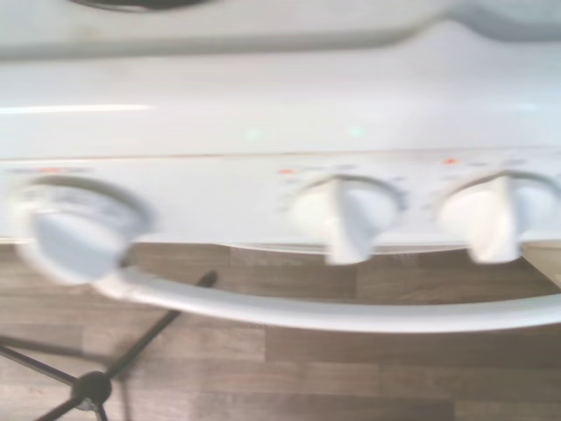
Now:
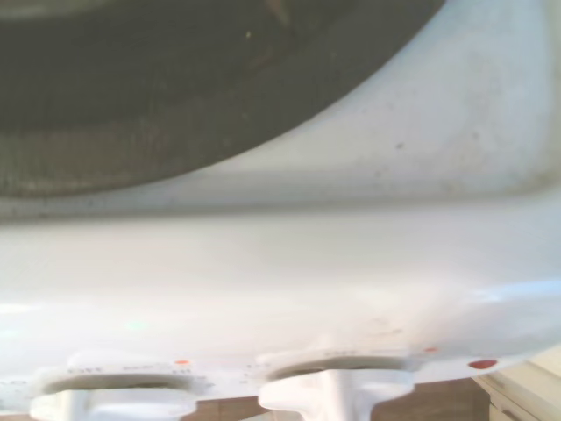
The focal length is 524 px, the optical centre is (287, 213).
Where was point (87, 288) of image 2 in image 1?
out of view
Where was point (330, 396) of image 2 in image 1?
out of view
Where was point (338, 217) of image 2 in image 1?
out of view
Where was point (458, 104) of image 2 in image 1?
out of view
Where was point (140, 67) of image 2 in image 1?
out of view
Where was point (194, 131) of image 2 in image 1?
out of view
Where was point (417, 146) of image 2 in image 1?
out of view
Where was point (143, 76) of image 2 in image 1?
out of view
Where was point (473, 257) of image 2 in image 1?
out of view
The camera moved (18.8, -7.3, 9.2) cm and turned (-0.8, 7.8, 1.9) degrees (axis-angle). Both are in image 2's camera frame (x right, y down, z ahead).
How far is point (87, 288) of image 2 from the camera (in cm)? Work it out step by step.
Same point in image 1: out of view, so can't triangulate
Depth by eye ≈ 11.2 cm
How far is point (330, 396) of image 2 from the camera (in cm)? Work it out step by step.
Same point in image 1: out of view, so can't triangulate
Depth by eye ≈ 15.1 cm
